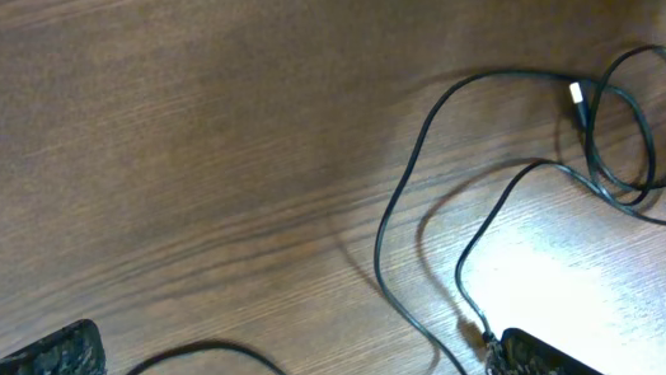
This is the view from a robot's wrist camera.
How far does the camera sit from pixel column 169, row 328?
about 22.8cm
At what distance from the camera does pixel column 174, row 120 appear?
about 22.4cm
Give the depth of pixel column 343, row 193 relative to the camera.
about 25.0cm
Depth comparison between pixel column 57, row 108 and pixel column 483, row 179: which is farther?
pixel column 483, row 179
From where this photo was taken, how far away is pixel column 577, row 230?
about 29.3cm
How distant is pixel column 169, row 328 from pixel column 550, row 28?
about 30.3cm
